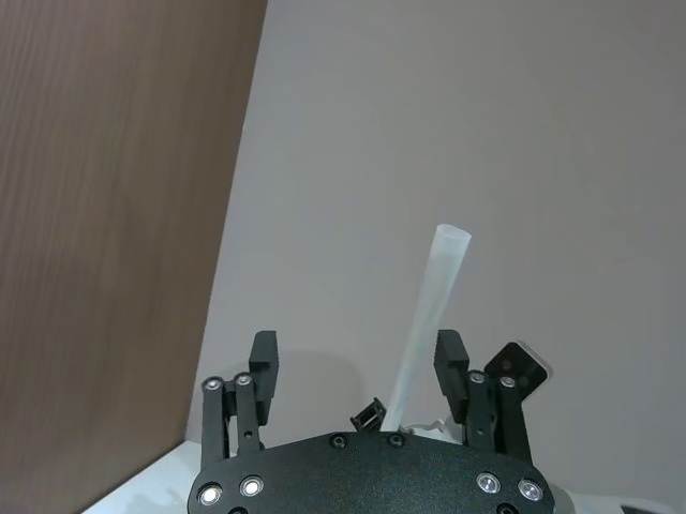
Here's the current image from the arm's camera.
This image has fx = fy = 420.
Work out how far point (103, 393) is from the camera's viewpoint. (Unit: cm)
Roughly 59.5 centimeters.
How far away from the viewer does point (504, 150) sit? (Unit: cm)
About 77.6 centimeters.
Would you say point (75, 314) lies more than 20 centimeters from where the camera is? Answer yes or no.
Yes
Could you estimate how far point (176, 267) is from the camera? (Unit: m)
Its depth is about 0.723 meters.
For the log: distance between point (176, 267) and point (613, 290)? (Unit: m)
Best guess: 0.771 meters.
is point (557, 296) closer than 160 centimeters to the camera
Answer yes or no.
Yes
